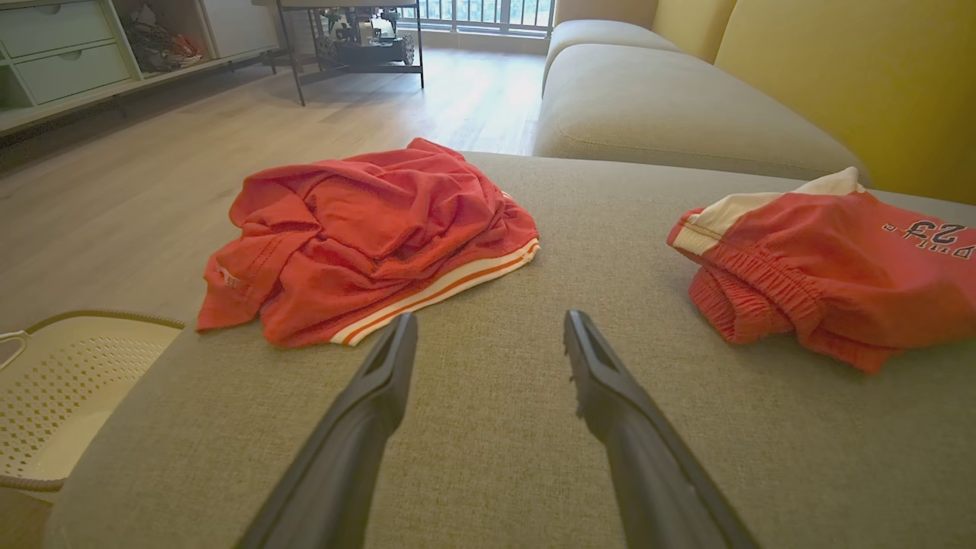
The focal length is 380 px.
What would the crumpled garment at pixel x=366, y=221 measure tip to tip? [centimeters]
close to 22.6 centimeters

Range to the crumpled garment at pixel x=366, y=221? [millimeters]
251 millimeters from the camera.

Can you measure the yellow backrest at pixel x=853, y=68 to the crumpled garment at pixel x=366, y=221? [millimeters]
Close to 939 millimeters.

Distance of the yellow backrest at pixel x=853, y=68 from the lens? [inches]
Somewhere near 26.2 inches.

